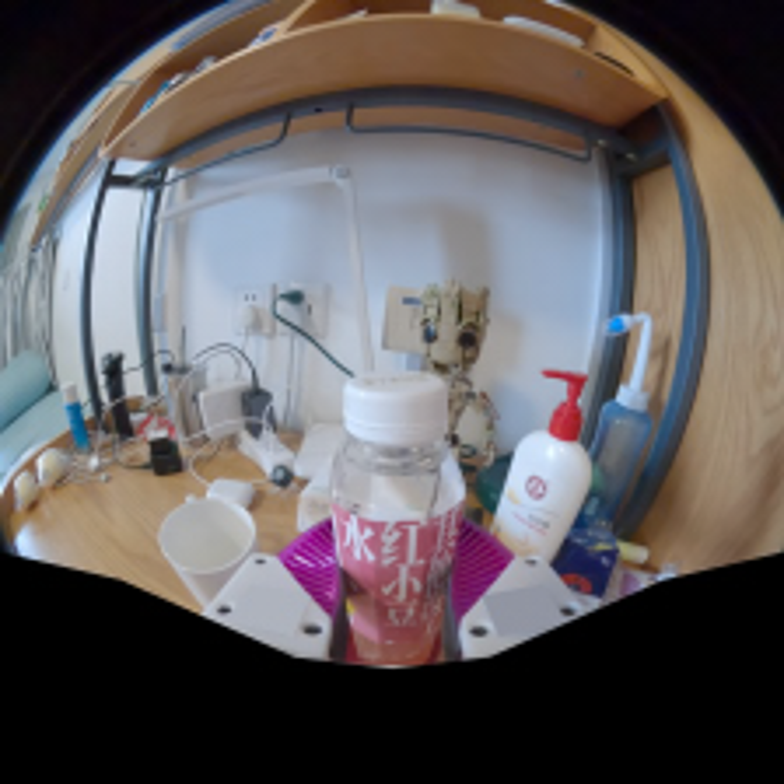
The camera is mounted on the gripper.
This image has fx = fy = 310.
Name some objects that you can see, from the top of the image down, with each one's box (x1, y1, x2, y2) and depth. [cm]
- white wall socket: [276, 280, 329, 340]; 44.0 cm
- beige robot figure: [420, 280, 497, 469]; 26.1 cm
- white wall socket: [231, 284, 276, 336]; 44.4 cm
- blue squeeze bottle: [574, 312, 651, 532]; 23.6 cm
- white pump bottle: [494, 371, 592, 564]; 20.9 cm
- black power adapter: [242, 388, 276, 438]; 38.3 cm
- black power adapter: [150, 434, 182, 476]; 32.3 cm
- white cup: [158, 497, 256, 606]; 18.9 cm

